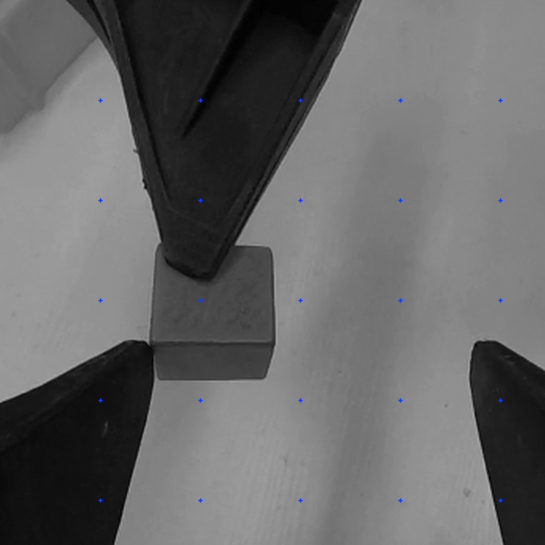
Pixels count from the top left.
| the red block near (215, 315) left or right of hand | left |
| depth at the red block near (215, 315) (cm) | 15 |
